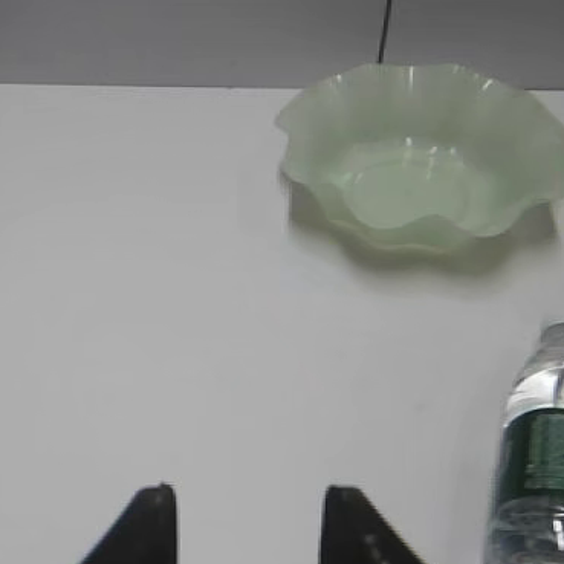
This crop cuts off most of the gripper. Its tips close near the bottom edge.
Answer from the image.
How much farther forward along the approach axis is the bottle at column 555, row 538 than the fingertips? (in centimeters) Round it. 19 cm in the pointing direction.
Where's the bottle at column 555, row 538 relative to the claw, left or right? Should be right.
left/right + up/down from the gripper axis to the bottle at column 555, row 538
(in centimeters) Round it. The gripper should go 14 cm right and 13 cm down.
